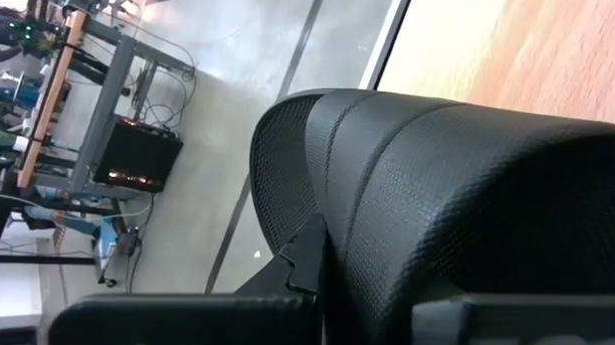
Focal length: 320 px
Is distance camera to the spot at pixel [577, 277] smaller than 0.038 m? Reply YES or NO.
NO.

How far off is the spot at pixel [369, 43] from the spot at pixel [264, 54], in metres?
0.82 m.

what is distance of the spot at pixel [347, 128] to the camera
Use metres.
0.10 m.

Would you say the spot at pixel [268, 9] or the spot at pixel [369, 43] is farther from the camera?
The spot at pixel [268, 9].

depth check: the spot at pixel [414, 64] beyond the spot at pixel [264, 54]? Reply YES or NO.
NO.

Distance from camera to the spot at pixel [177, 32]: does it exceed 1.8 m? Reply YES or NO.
YES.

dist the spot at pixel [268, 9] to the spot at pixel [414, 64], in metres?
2.24 m.

